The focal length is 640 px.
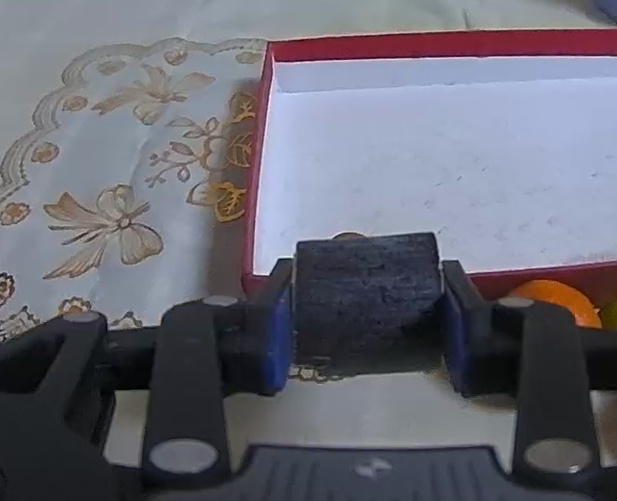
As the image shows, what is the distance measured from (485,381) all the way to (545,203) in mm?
215

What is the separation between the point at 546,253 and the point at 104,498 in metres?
0.252

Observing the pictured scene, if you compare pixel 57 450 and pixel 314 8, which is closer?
pixel 57 450

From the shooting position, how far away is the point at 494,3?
1.528 ft

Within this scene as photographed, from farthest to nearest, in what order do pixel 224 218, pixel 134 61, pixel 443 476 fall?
pixel 134 61 → pixel 224 218 → pixel 443 476

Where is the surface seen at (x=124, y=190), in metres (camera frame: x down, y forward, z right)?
(-0.029, 0.322, -0.096)

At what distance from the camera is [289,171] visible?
0.327 metres

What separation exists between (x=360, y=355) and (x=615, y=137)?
0.874 feet

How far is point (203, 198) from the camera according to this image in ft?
1.037

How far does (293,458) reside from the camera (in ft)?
0.221

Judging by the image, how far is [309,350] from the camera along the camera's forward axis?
5.47 inches

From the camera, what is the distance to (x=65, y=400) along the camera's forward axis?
7.7 centimetres

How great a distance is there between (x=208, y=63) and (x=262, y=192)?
0.152 m

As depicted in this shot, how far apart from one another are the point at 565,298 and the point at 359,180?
0.136 meters

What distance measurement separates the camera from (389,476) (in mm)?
64

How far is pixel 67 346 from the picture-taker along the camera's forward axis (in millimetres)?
92

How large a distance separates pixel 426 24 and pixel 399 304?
361 mm

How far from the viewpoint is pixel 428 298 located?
13.3 cm

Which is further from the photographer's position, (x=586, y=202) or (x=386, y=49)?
(x=386, y=49)

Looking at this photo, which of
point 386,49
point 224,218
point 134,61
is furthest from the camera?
point 134,61

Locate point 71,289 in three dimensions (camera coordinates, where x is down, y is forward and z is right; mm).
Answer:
(21, 274, -106)

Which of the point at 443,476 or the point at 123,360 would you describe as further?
the point at 123,360

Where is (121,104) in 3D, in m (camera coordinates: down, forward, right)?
(-0.088, 0.383, -0.119)
